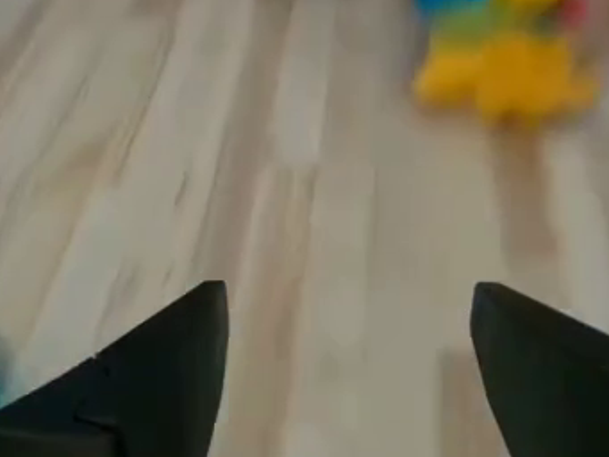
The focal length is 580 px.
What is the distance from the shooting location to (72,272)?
41.2cm

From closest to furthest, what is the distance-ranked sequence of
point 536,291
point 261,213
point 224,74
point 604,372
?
point 604,372 < point 536,291 < point 261,213 < point 224,74

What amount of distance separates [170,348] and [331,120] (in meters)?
0.429

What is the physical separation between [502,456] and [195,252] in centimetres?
23.7

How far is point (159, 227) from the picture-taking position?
432 mm

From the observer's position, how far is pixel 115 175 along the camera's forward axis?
0.465 metres

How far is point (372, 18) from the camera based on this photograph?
1.870 feet

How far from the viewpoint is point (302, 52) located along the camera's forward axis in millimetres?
544

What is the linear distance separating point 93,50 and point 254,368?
37.3cm

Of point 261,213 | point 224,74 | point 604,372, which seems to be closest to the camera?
point 604,372

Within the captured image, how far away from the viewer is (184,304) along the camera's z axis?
0.309 ft

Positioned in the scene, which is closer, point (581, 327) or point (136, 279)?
point (581, 327)

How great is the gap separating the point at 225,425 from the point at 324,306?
0.320 ft

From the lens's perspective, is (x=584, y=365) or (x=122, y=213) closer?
(x=584, y=365)

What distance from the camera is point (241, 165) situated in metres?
0.464

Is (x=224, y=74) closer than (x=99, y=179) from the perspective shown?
No

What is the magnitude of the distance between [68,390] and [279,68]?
0.496 m

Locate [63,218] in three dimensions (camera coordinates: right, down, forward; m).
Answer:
(-0.185, -0.008, 0.441)

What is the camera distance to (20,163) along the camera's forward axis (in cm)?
47.8

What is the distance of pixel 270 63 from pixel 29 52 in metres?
0.243

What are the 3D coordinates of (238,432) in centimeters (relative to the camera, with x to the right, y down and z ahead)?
(-3.9, 11.9, 34.2)

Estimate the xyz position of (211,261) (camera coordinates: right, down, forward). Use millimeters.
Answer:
(-66, 23, 412)

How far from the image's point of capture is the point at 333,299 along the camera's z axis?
0.390 meters
